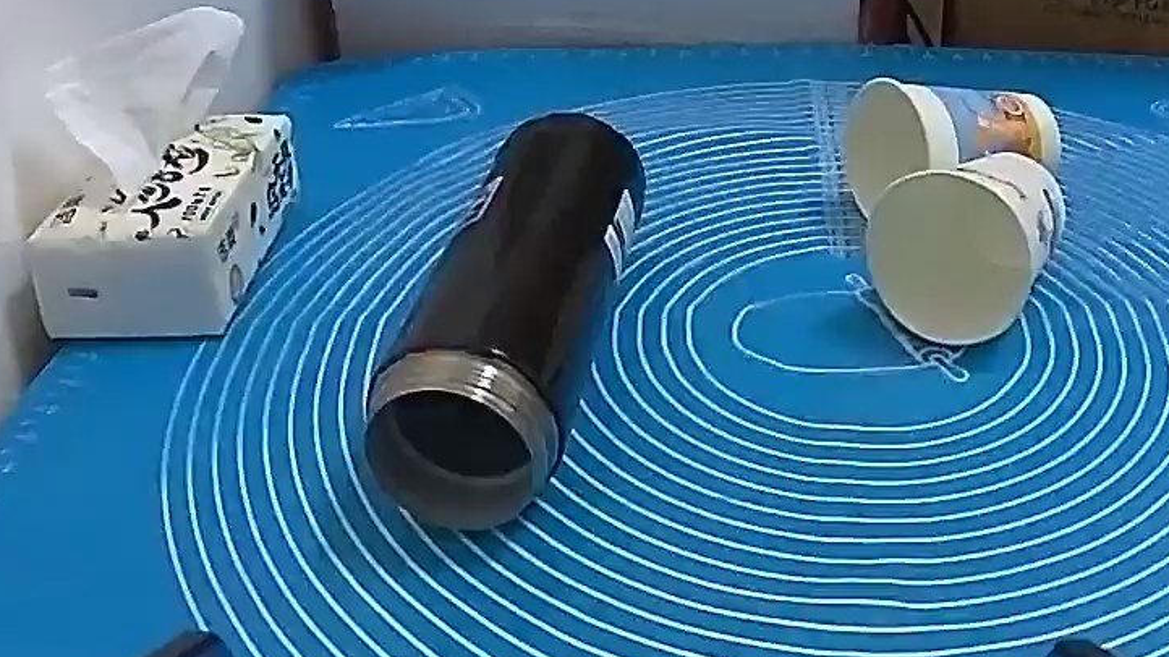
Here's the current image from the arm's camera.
Turning the camera which way, left or right, would fail to move the tissue box seen at (157, 262) toward the centre of the frame?

right

Would the tissue box seen at (157, 262) get closer to the centre if the camera's view shifted right?

no

